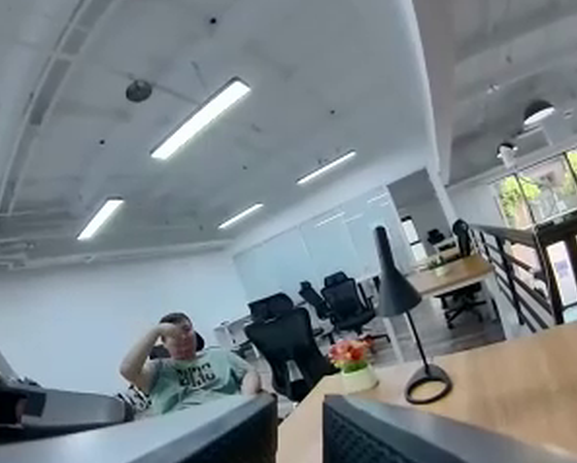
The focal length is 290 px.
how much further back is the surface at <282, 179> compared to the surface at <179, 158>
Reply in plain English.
The extra depth of the surface at <282, 179> over the surface at <179, 158> is 1.92 m.
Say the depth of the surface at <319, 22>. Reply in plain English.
The surface at <319, 22> appears at a camera distance of 2.79 m.
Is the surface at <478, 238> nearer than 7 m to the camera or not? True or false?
true
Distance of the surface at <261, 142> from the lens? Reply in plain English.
From the viewpoint of this photo, the surface at <261, 142> is 4.95 m away.
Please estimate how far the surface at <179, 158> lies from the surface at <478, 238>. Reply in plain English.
A string stretched from the surface at <179, 158> to the surface at <478, 238> would measure 4.53 m.
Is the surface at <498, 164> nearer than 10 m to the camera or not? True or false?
true
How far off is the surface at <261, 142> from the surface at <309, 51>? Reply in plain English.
The real-world distance between the surface at <309, 51> and the surface at <261, 142> is approximately 1.98 m.
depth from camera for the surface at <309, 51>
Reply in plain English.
Looking through the camera, the surface at <309, 51> is about 3.21 m away.
